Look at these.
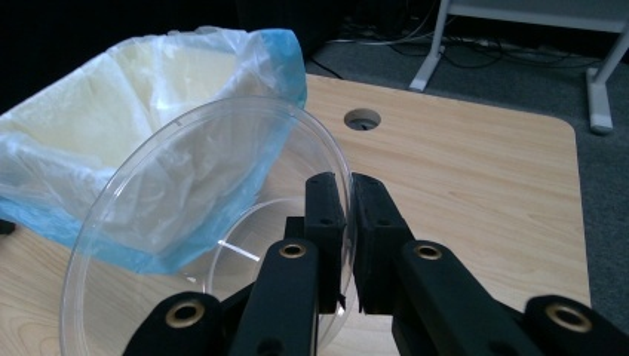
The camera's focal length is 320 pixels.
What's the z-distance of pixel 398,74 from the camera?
~1.722 m

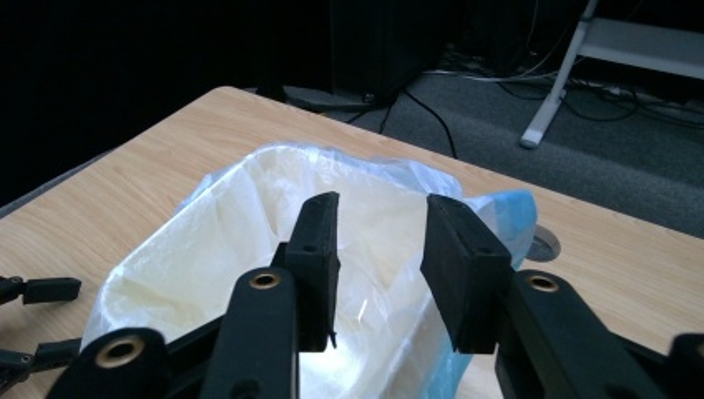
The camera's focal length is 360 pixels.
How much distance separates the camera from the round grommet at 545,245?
~0.367 m

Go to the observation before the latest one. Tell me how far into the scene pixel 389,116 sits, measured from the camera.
~0.439 m

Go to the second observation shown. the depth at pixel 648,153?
~1.433 m

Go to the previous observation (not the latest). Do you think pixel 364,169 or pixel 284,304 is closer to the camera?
pixel 284,304

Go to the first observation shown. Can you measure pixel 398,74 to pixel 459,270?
~1.802 m

